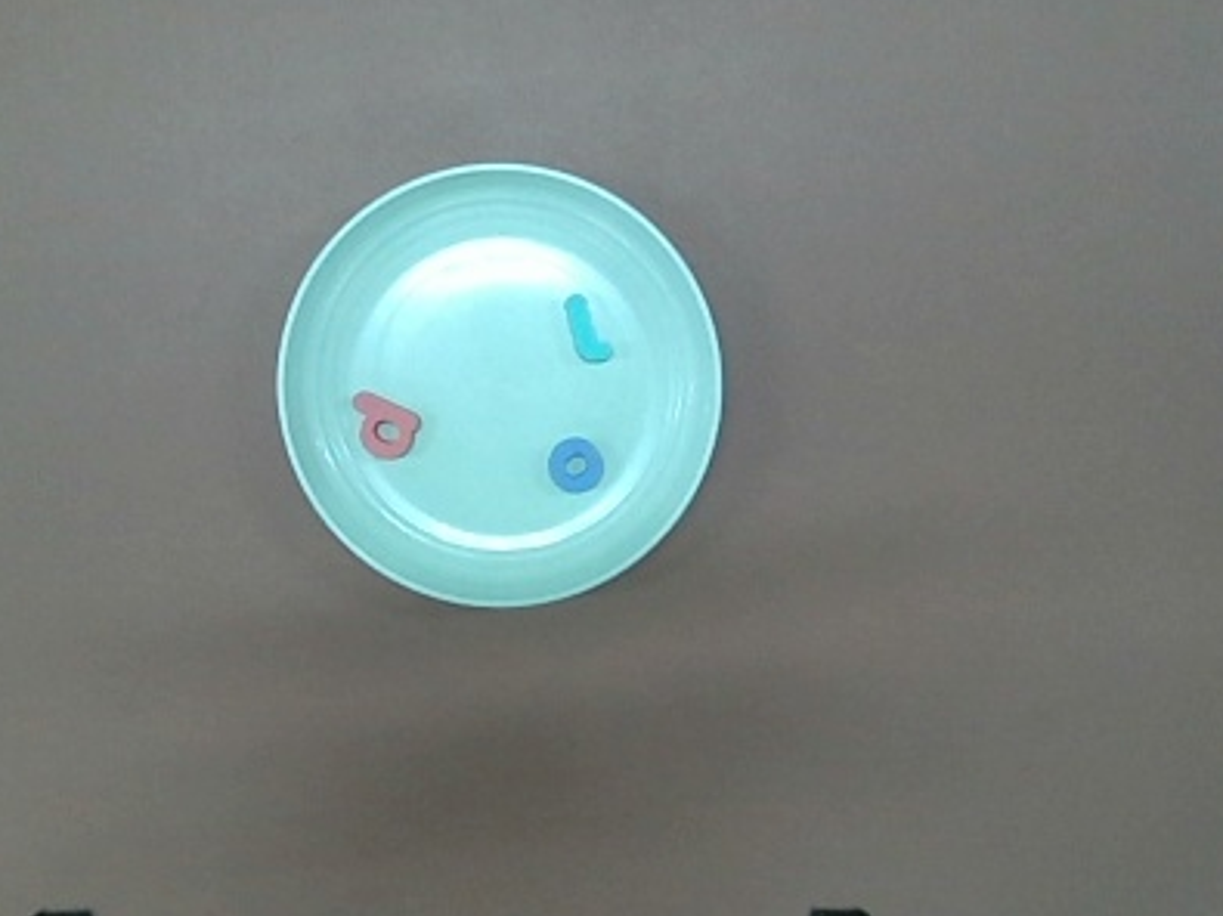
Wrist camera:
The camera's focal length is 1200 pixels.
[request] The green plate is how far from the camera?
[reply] That's 22 inches.
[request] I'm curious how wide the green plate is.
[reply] Roughly 8 inches.
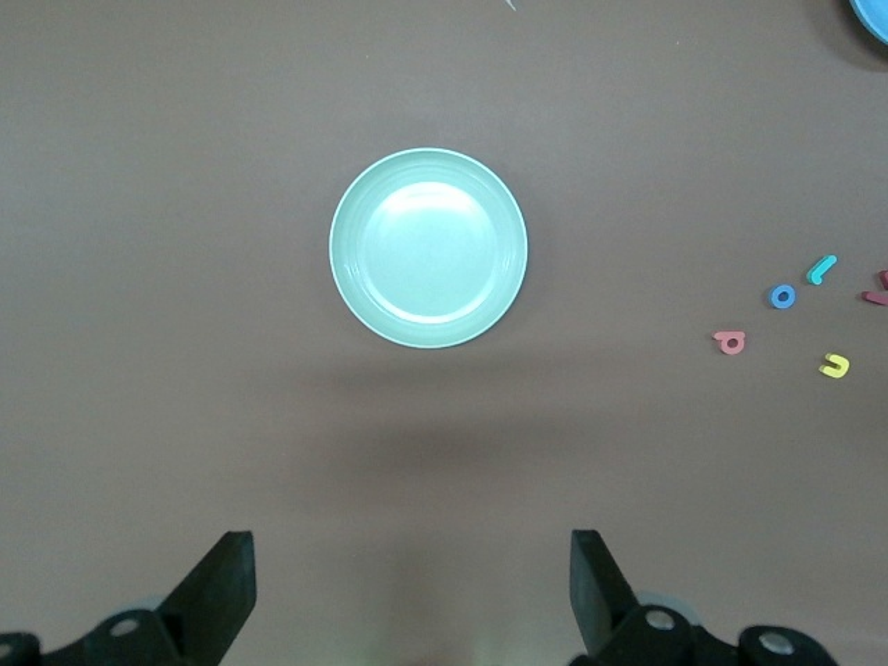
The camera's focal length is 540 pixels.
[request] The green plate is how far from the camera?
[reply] That's 22 inches.
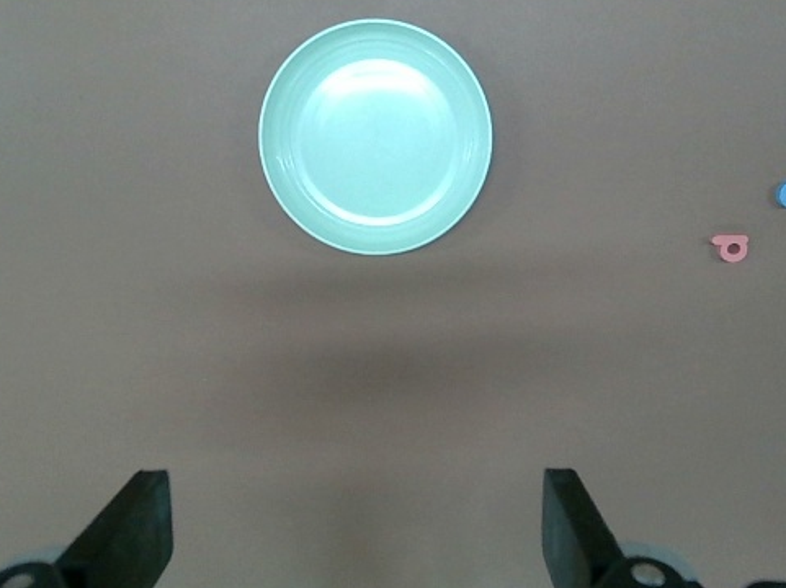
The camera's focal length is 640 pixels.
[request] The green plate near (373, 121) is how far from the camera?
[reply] That's 22 inches.
